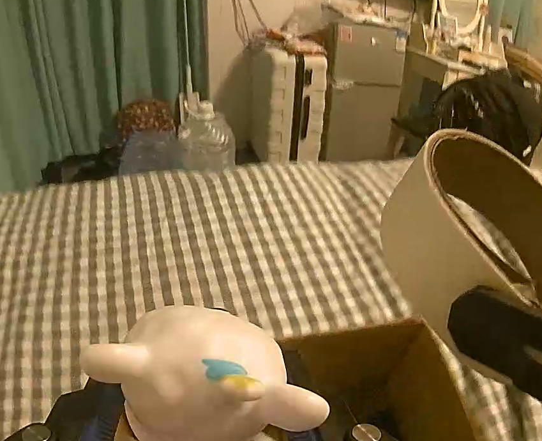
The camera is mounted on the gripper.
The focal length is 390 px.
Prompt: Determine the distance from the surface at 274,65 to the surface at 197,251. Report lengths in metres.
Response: About 1.475m

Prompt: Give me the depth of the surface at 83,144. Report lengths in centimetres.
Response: About 216.5cm

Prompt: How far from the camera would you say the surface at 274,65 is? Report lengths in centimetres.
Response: About 169.8cm

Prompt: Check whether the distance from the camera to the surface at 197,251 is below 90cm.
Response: Yes

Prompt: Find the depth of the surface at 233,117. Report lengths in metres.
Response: About 2.288m

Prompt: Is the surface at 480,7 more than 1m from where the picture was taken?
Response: Yes

